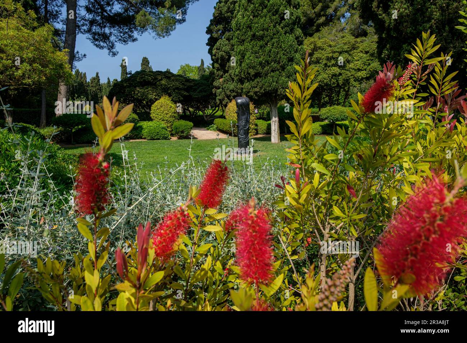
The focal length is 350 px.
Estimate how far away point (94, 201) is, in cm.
39.4
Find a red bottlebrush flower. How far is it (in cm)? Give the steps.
Pixel: (254, 244)
Opposite edges: (252, 198), (256, 283)
Size in the image = sqrt((256 - 252)^2 + (283 - 198)^2) = 85 px
Actual size ≈ 9.6 cm
Distance = focal length * actual size / size in the image = 350 * 9.6 / 85 = 39.5 cm
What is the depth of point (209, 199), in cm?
43.6
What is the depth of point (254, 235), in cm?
38.6
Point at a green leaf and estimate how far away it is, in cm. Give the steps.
Pixel: (370, 290)
Opposite edges: (368, 267), (373, 310)
Size in the image = sqrt((373 - 368)^2 + (310 - 267)^2) = 43 px
Actual size ≈ 4.4 cm
Distance = focal length * actual size / size in the image = 350 * 4.4 / 43 = 35.8 cm
